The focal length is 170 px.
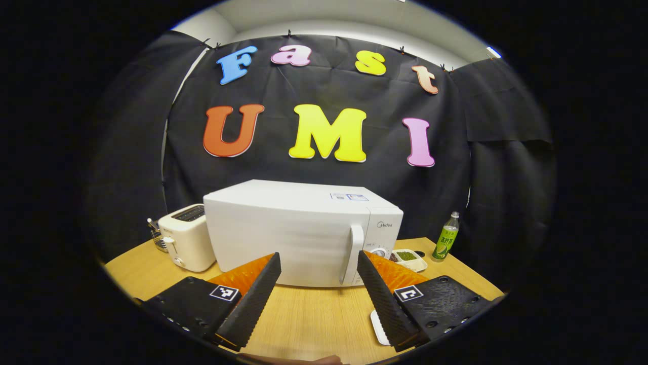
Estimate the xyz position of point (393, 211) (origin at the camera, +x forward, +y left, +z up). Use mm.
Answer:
(276, -134, -53)

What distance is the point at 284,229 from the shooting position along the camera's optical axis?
26.5cm

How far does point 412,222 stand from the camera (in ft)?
2.27

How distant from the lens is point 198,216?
32.0 centimetres

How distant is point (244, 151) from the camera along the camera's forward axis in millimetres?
626

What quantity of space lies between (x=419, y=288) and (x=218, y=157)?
78.1 centimetres

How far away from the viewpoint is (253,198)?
28.1 cm

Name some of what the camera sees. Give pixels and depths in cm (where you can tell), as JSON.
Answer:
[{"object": "microwave oven", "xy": [298, 230], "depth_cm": 26.6}, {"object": "vertical door handle", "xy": [352, 253], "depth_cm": 25.3}, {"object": "wooden table", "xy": [309, 314]}]

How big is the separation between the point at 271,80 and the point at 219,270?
2.911 feet

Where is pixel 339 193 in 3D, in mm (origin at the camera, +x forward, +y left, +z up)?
(399, -44, -22)

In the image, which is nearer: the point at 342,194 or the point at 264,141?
the point at 342,194

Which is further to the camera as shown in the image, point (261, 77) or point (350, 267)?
point (261, 77)

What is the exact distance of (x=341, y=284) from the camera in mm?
266

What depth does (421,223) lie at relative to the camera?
69.0cm

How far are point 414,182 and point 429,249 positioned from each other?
0.35 meters

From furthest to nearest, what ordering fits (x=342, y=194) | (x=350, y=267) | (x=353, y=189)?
(x=353, y=189) → (x=342, y=194) → (x=350, y=267)

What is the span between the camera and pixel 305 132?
65.5 centimetres

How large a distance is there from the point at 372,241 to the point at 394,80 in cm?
89.4
